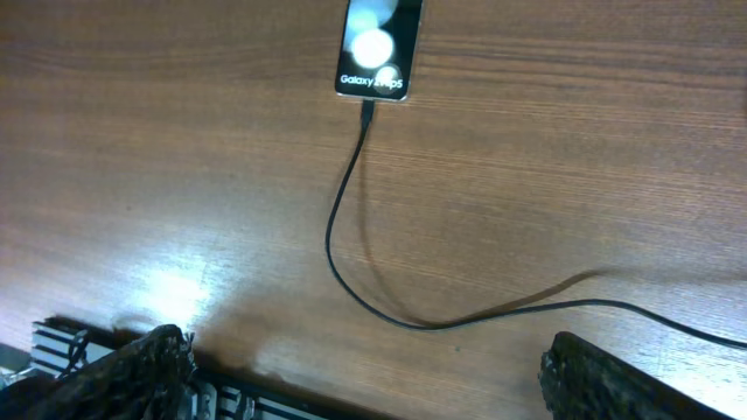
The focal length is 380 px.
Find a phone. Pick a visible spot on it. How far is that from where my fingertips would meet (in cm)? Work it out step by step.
Where the fingertips would meet: pixel (369, 348), depth ≈ 9.5 cm
Phone: pixel (382, 21), depth ≈ 33.8 cm
Ahead = object depth - fingertip depth = 33.8 - 9.5 = 24.3 cm
Right of the fingertips ≈ 1.1 cm
Down from the fingertips ≈ -20.3 cm
Total distance = √(ahead² + right² + down²) = √(24.3² + 1.1² + (-20.3)²) = 31.7 cm
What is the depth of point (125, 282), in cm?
45.8
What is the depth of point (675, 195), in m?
0.28
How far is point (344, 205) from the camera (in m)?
0.36
